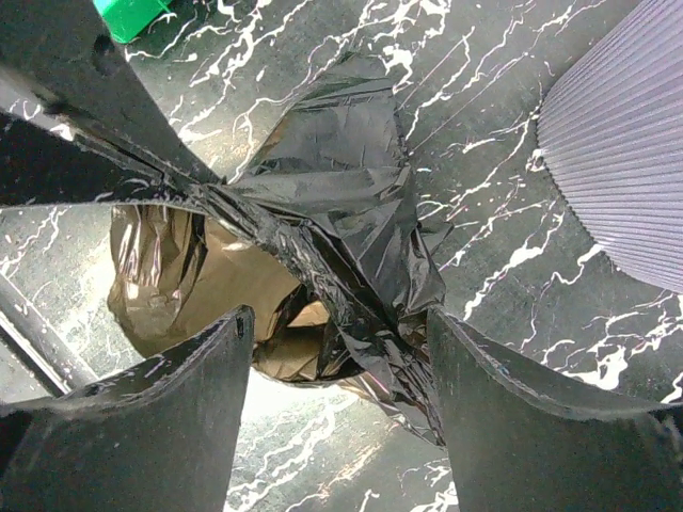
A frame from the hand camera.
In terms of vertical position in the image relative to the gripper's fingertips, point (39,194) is further up.
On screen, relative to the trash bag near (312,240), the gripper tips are lower.
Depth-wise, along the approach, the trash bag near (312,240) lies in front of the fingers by 8 mm.
